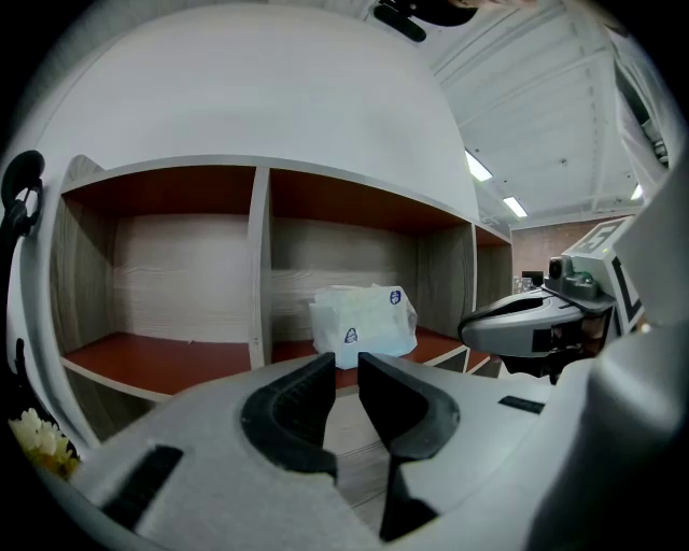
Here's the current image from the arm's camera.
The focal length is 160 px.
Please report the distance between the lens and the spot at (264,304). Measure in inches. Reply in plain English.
The camera is 5.6 inches from the spot at (264,304).
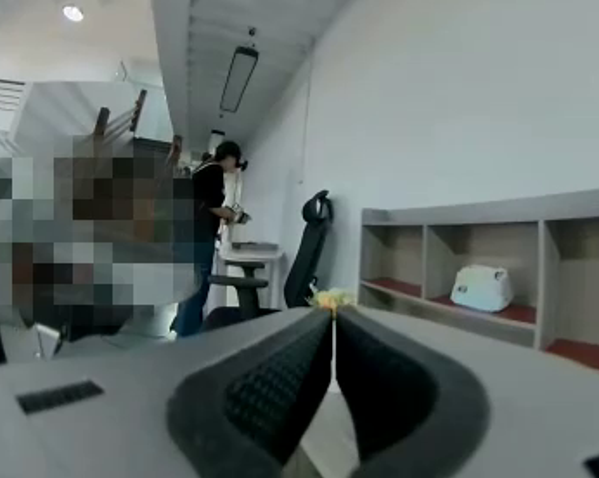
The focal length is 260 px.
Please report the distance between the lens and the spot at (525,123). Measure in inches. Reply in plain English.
The camera is 18.6 inches from the spot at (525,123).
